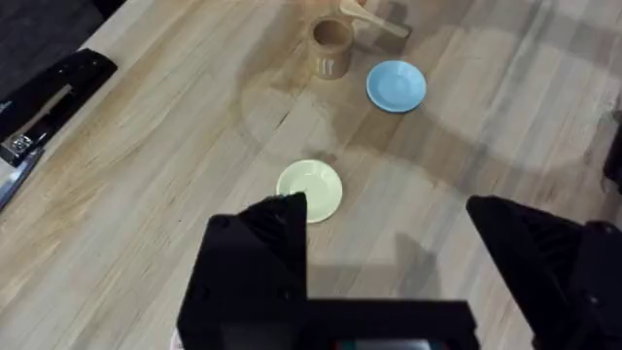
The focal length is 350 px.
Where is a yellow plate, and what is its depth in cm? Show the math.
Location: (309, 176)
Opposite edges: (289, 166), (336, 210)
Span in the image = sqrt((336 - 289)^2 + (210 - 166)^2) = 64 px
True span ≈ 7.9 cm
Distance = focal length * true span / span in the image = 350 * 7.9 / 64 = 43.2 cm
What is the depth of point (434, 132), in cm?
46.0
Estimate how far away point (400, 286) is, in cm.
39.8
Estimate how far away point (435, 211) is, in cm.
42.5
